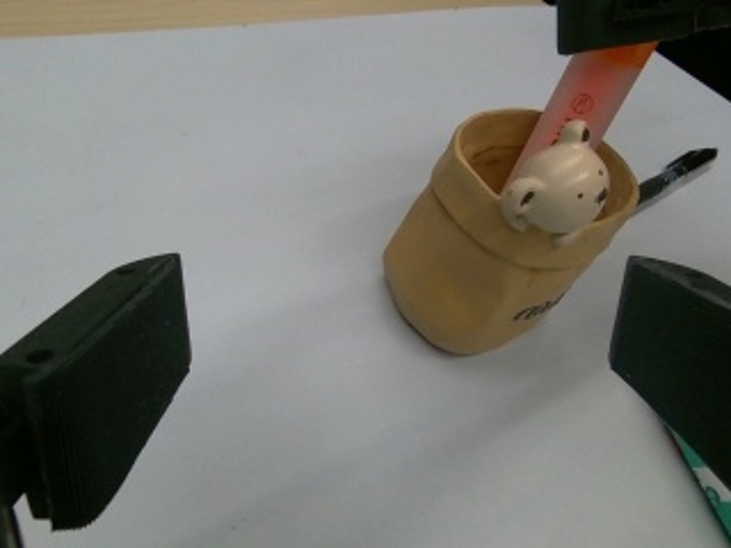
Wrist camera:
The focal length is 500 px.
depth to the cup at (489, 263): 174 millimeters.
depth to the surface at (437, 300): 195 millimeters.
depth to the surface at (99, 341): 69 millimeters.
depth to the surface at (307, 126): 295 millimeters.
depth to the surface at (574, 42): 164 millimeters.
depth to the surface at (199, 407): 178 millimeters.
